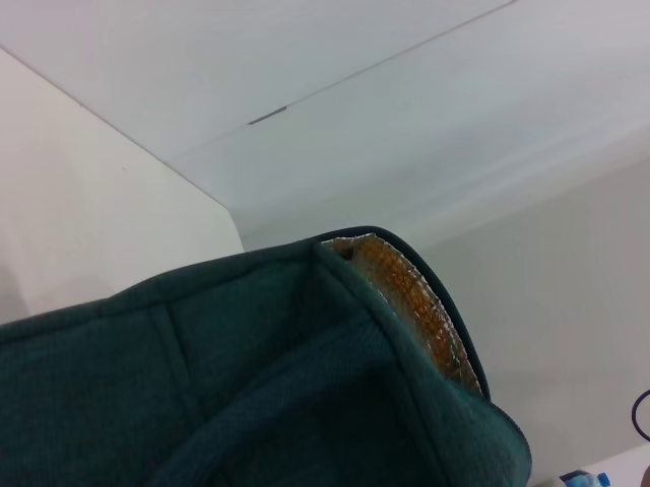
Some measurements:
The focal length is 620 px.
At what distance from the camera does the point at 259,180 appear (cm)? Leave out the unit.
78.7
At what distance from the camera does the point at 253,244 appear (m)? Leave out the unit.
1.031
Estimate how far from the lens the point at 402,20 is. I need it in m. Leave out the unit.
0.541
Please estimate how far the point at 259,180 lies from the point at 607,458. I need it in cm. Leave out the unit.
108.8
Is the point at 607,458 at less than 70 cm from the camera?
Nope
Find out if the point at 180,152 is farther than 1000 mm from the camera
Nope
